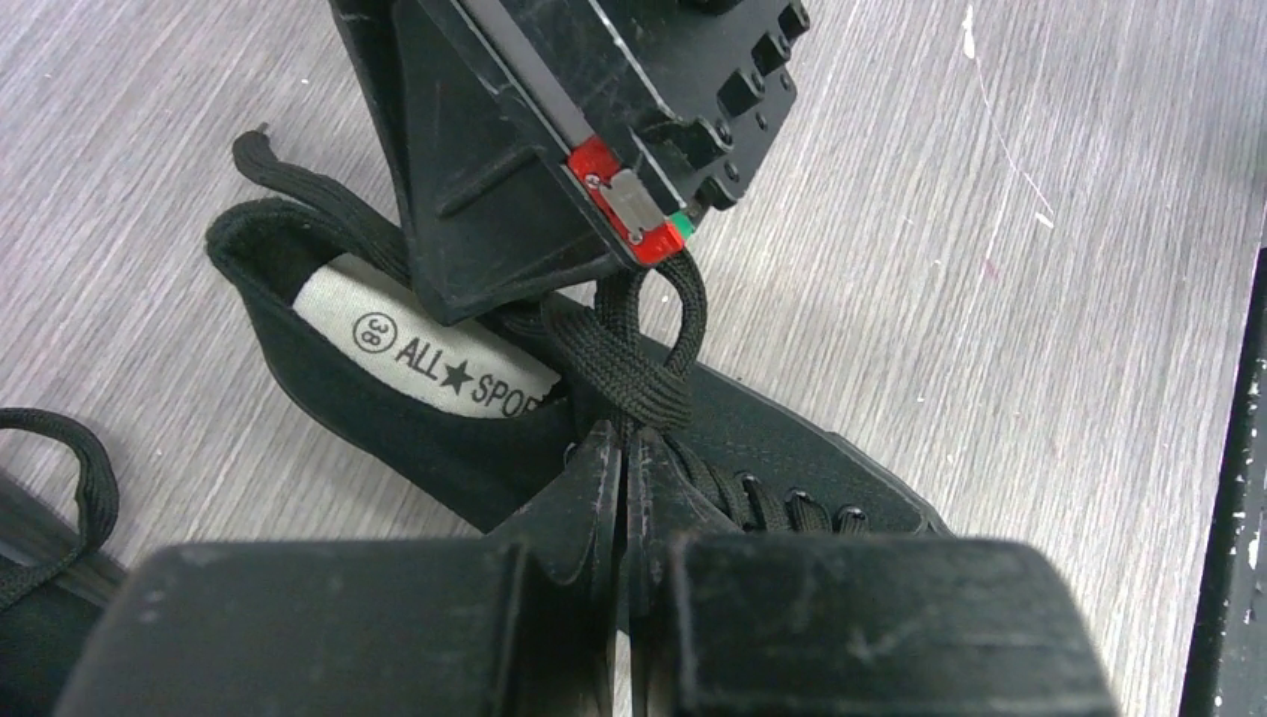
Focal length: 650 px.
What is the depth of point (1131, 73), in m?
0.288
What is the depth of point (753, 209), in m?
0.247
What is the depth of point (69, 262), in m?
0.209
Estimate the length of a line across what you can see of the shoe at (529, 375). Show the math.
Actual size: about 19.0 cm
Endpoints: (239, 293), (900, 481)
Size in the image = sqrt((900 - 239)^2 + (481 - 293)^2) = 687 px
